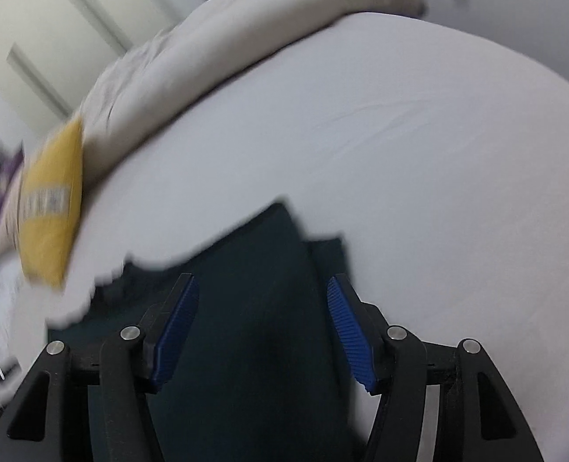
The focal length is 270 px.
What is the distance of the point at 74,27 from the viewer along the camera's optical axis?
107.8 centimetres

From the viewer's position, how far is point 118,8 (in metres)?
1.122

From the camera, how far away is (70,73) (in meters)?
1.313

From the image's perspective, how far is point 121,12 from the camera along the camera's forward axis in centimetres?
115.4

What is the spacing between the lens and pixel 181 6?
1.398 metres

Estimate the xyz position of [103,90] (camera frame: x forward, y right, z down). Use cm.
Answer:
(54.4, -48.7, -37.6)

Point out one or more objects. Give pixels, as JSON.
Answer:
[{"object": "rolled beige duvet", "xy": [235, 48]}, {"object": "garment", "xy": [252, 324]}]

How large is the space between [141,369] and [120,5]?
2173 millimetres

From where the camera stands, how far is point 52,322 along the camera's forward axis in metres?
0.311

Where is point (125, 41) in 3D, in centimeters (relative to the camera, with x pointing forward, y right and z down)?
(132.0, -109.8, -133.0)

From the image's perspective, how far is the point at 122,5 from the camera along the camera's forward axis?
1117mm

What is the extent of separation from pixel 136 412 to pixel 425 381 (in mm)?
71

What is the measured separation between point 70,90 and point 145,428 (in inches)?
94.26

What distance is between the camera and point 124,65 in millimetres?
566
